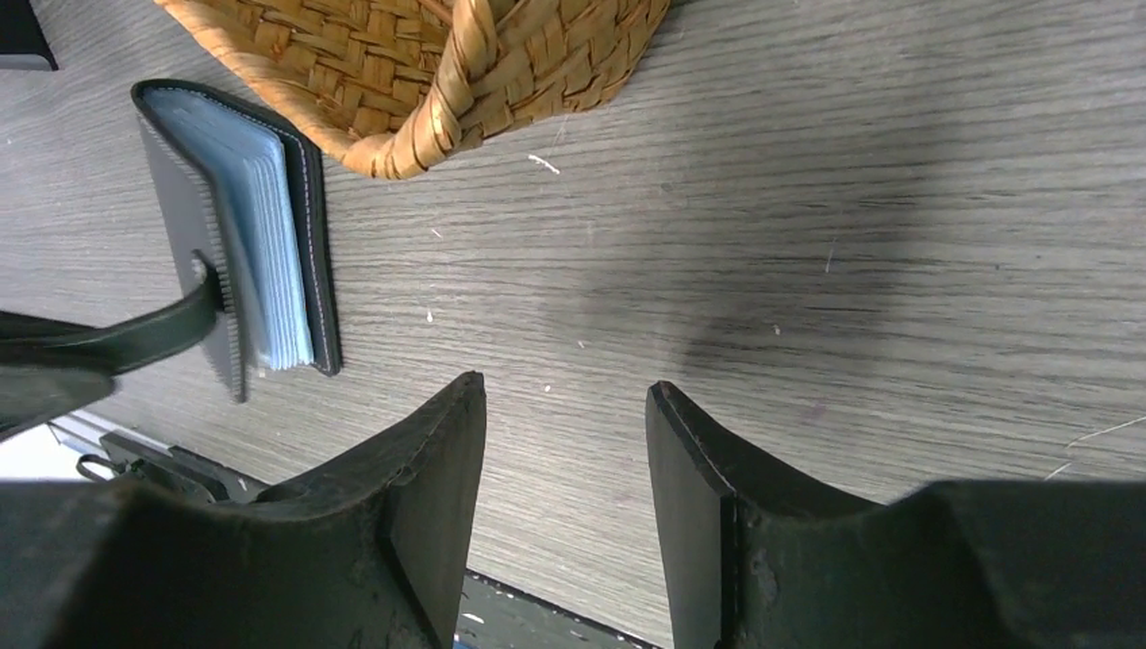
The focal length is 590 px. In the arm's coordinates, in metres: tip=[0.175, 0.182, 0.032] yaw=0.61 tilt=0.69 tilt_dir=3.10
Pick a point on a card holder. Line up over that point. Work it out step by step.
Card holder: at (233, 161)
Where the gripper would land: (609, 355)
Error right in the image ≈ -0.135 m
Error up in the image ≈ 0.042 m
Image right, in the arm's axes = (cos(yaw), sin(yaw)) = (cos(0.61), sin(0.61)) = (0.820, 0.573)
Image up, in the arm's axes = (-sin(yaw), cos(yaw)) = (-0.573, 0.820)
Move = error right * image right + error up * image up = -0.135 * (0.820, 0.573) + 0.042 * (-0.573, 0.820) = (-0.135, -0.043) m
Goal = tip + move = (0.175, 0.182) + (-0.135, -0.043) = (0.040, 0.139) m
Length of the move = sqrt((-0.135)^2 + (-0.043)^2) = 0.142 m
Lined up before moving (within 0.02 m)? 0.142 >= 0.02, so no
